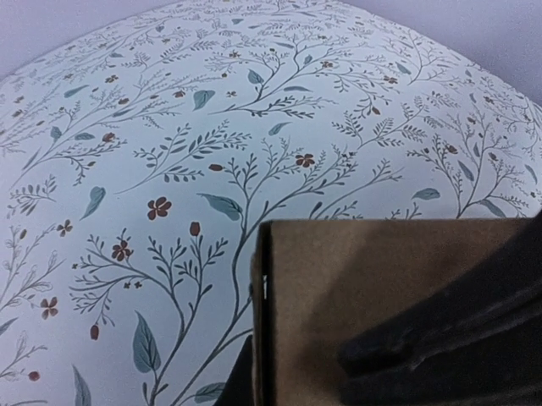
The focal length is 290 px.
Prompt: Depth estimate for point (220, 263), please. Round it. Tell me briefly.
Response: It's 15 centimeters away.

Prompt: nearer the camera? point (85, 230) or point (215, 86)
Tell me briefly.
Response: Point (85, 230) is closer to the camera.

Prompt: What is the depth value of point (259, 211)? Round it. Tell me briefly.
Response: Roughly 17 centimeters from the viewpoint.

